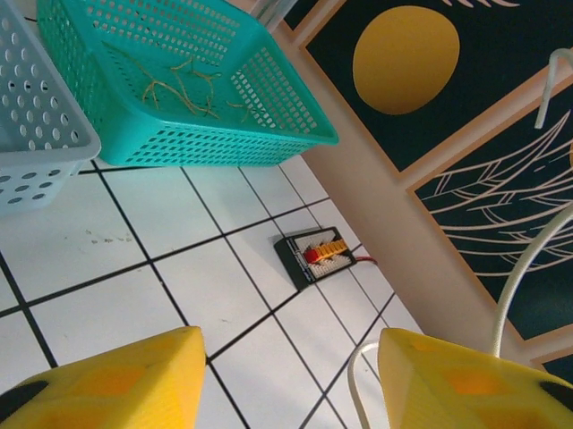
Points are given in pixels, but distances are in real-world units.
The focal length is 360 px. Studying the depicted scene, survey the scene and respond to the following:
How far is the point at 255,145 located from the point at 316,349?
0.803 ft

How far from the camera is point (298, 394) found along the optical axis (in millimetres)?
344

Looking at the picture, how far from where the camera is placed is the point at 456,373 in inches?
2.78

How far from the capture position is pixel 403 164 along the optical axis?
63.5 centimetres

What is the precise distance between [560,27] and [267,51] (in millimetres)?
422

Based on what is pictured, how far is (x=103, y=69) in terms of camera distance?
25.1 centimetres

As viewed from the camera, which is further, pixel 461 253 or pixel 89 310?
pixel 461 253

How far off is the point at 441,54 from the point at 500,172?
21.5cm

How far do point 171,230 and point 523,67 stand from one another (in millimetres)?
553

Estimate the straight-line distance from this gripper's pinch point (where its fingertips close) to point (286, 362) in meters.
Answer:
0.29

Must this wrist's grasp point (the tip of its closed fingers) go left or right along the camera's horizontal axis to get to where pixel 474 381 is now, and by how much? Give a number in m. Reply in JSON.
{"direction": "right", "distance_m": 0.037}

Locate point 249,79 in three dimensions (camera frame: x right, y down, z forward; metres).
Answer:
(-0.059, -0.226, 0.583)

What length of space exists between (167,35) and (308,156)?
34.1 cm

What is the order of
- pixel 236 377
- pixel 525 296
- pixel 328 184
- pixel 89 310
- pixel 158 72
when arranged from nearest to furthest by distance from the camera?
1. pixel 89 310
2. pixel 236 377
3. pixel 158 72
4. pixel 525 296
5. pixel 328 184

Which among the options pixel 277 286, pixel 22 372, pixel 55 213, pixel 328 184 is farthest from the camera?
pixel 328 184

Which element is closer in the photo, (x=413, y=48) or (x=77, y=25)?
(x=77, y=25)

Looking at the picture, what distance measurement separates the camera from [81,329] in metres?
0.24

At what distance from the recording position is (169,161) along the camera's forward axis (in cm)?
37.2

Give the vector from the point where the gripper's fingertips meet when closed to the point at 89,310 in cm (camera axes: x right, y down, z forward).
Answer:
(-14.3, 3.4, 16.2)

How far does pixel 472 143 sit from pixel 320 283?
1.142 ft

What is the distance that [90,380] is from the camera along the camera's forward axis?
0.07 m

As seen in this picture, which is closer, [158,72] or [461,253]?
[158,72]

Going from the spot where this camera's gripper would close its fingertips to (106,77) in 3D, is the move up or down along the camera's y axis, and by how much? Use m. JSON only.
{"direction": "up", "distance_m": 0.133}

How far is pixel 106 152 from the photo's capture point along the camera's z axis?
0.32 m

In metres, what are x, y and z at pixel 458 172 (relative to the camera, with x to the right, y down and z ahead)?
(0.293, -0.073, 0.593)

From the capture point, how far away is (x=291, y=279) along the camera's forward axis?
43.5 cm

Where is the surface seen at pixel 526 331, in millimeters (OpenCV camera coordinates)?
(401, 190, 581)
